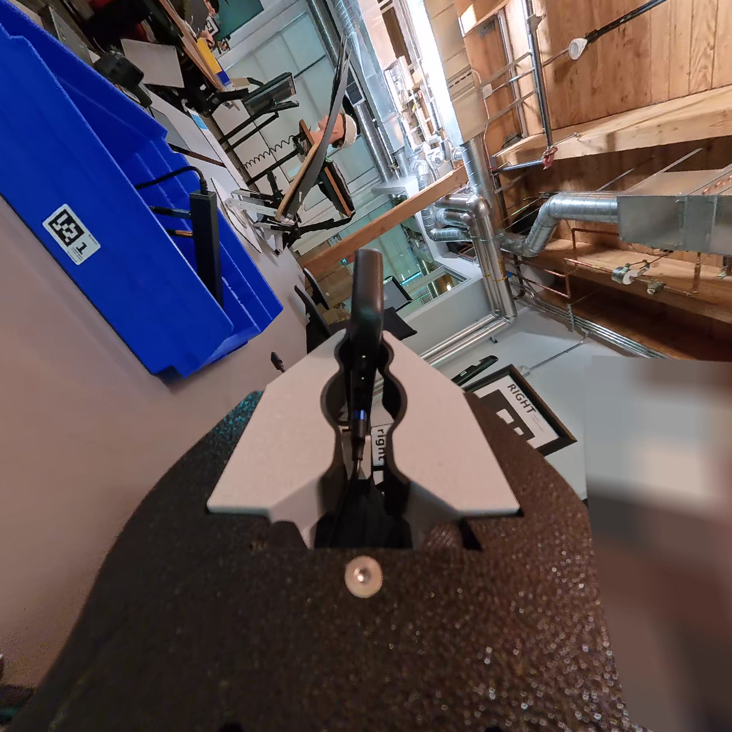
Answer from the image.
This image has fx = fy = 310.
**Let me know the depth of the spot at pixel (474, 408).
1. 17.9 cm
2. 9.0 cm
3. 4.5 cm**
2.

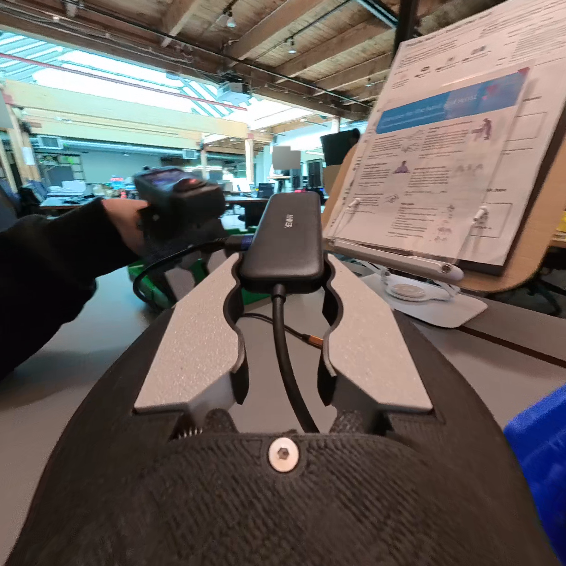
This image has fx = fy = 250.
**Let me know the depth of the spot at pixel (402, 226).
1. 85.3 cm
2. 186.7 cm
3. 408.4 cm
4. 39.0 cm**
4.

